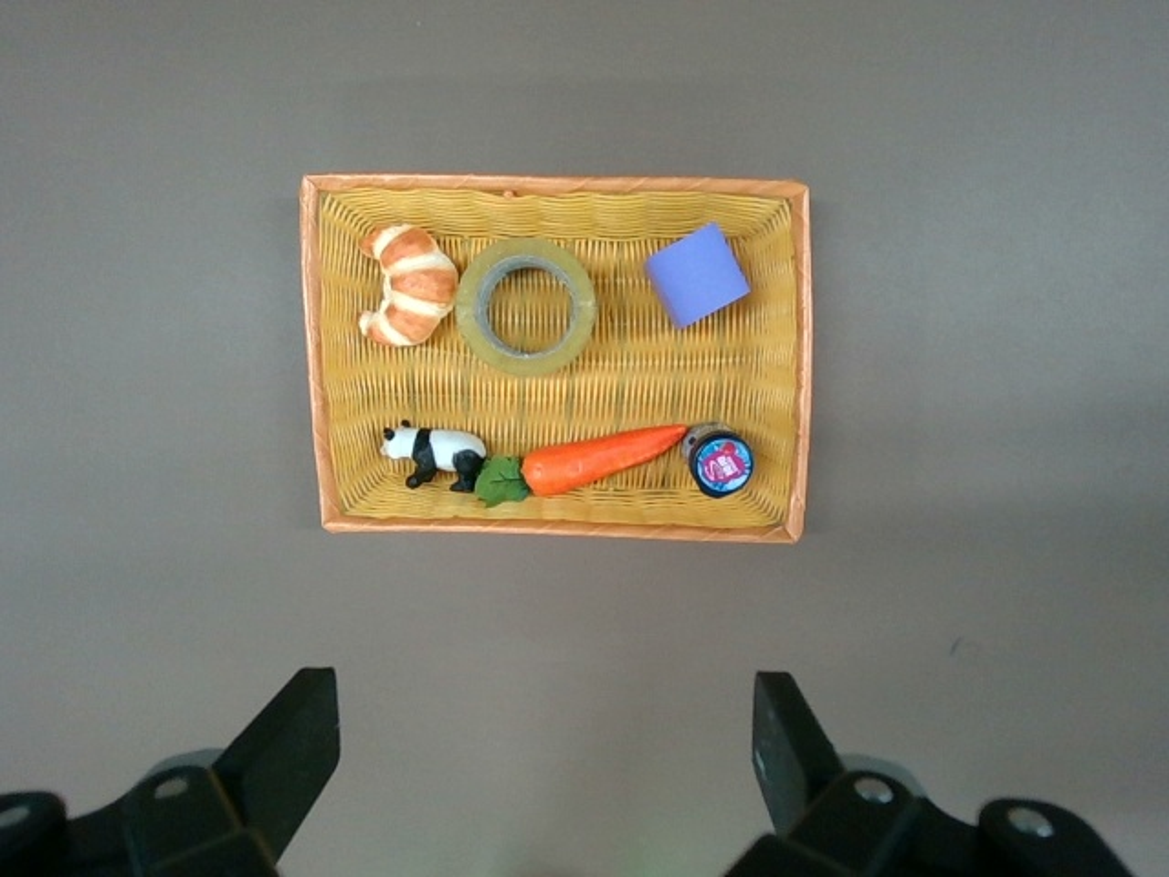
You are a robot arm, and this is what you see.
Query: How long is the basket located at <737, 369> please?
Result: 15.6 inches
Query: Can you tell whether the tape located at <517, 254> is broader than 3 inches? True or false?
Result: true
Query: Would the basket located at <737, 369> make it through a 20 inches-wide passage? True or false?
Result: true
